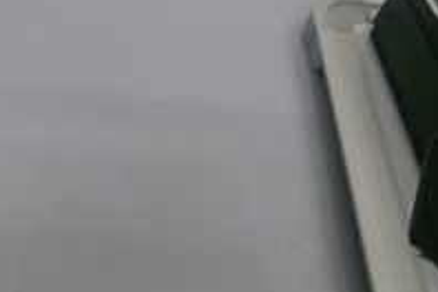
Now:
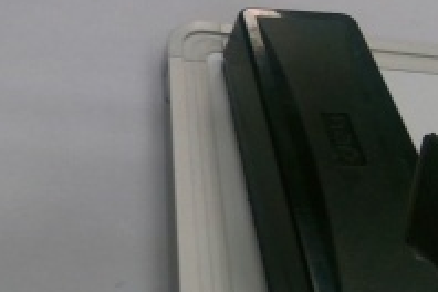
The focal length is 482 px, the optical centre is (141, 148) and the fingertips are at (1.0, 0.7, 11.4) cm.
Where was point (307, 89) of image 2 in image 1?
out of view
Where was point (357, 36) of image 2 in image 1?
out of view
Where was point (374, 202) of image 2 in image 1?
out of view
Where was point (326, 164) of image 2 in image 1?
out of view
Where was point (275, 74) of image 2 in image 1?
out of view
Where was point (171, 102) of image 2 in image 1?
[325, 71]
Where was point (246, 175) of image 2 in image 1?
[415, 141]
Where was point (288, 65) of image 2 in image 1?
out of view
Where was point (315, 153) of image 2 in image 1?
out of view
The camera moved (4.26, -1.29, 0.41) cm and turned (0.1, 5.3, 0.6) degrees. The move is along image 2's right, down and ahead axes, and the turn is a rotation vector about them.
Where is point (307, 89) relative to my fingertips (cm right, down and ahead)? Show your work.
Match in image 1: out of view, so can't triangulate
Estimated depth ~ 16.5 cm
Right of the camera = (x - centre x) * depth / focal length = (307 - 141) * 16.5 / 482 = 5.7 cm
Down from the camera = (y - centre y) * depth / focal length = (89 - 148) * 16.5 / 482 = -2.0 cm
From the fingertips = (right, down, depth) - fingertips = (5.7, -2.0, 16.5) - (1.0, 0.7, 11.4) = (4.7, -2.7, 5.1) cm
Is that point where the fingertips would close? no
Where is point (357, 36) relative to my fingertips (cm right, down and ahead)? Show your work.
Match in image 1: out of view, so can't triangulate
Estimated depth ~ 18.5 cm
Right of the camera = (x - centre x) * depth / focal length = (357 - 141) * 18.5 / 482 = 8.3 cm
Down from the camera = (y - centre y) * depth / focal length = (36 - 148) * 18.5 / 482 = -4.3 cm
From the fingertips = (right, down, depth) - fingertips = (8.3, -4.3, 18.5) - (1.0, 0.7, 11.4) = (7.3, -5.0, 7.1) cm
Is that point where the fingertips would close? no
